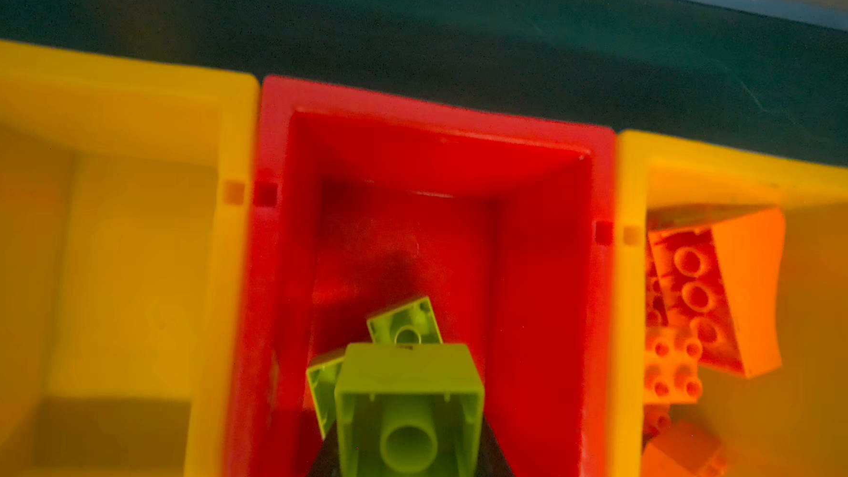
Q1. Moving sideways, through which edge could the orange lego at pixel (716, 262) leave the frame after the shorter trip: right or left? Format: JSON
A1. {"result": "right"}

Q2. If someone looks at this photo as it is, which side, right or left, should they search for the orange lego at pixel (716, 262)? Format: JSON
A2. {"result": "right"}

